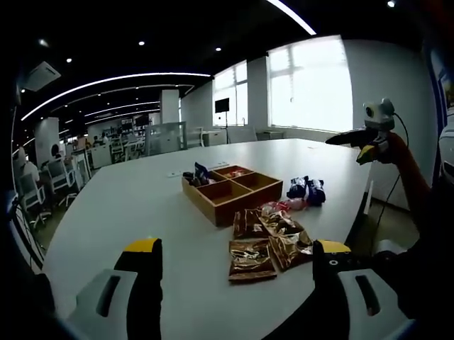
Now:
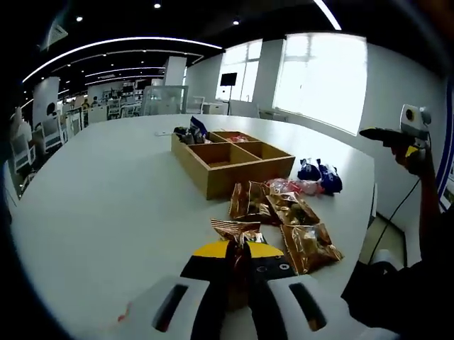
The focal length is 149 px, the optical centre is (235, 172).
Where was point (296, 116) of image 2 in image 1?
[292, 130]
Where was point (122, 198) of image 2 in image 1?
[154, 233]
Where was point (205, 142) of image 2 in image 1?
[209, 182]
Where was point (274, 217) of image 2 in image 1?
[265, 231]
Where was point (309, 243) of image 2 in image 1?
[290, 247]
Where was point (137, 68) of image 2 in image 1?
[132, 105]
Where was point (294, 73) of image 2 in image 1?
[282, 87]
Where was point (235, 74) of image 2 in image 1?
[227, 99]
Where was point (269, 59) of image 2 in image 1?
[256, 78]
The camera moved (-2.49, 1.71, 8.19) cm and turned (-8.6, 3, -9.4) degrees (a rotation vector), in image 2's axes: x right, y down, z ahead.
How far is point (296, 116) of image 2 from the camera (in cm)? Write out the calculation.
In image 1: (292, 130)
Lens distortion: too large to triangulate
Depth by eye: about 237.5 cm
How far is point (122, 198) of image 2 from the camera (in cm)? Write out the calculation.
In image 1: (154, 233)
Lens distortion: too large to triangulate
Depth by eye: about 16.5 cm
